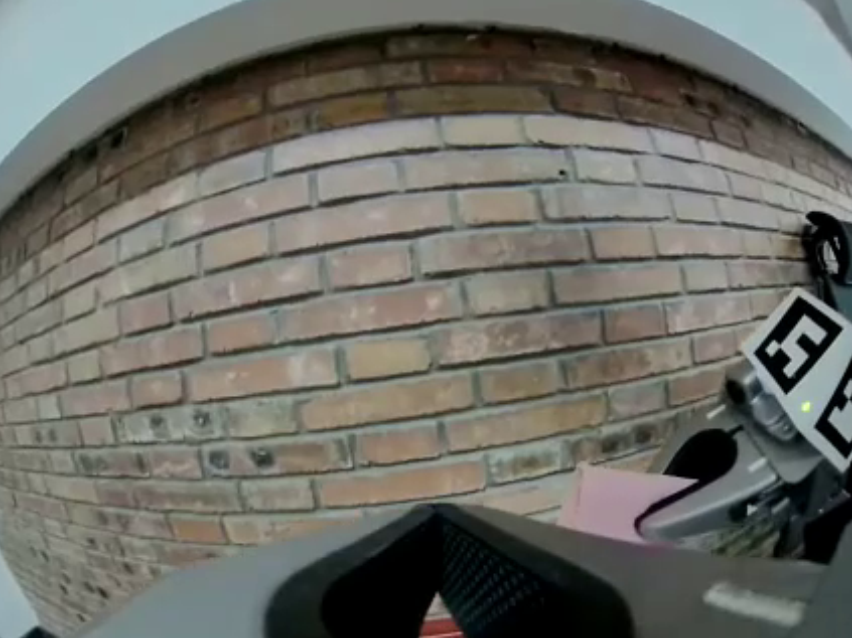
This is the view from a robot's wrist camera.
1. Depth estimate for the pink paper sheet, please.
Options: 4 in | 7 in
7 in
